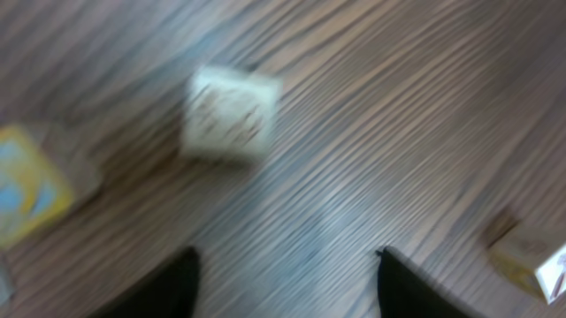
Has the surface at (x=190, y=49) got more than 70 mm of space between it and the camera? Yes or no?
yes
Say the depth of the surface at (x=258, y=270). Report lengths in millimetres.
150 mm
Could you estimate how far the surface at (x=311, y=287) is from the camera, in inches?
6.3 in
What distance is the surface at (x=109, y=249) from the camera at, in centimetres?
12.9 cm
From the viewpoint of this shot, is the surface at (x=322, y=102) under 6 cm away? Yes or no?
no
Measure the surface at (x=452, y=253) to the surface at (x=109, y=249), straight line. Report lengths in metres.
0.195 m
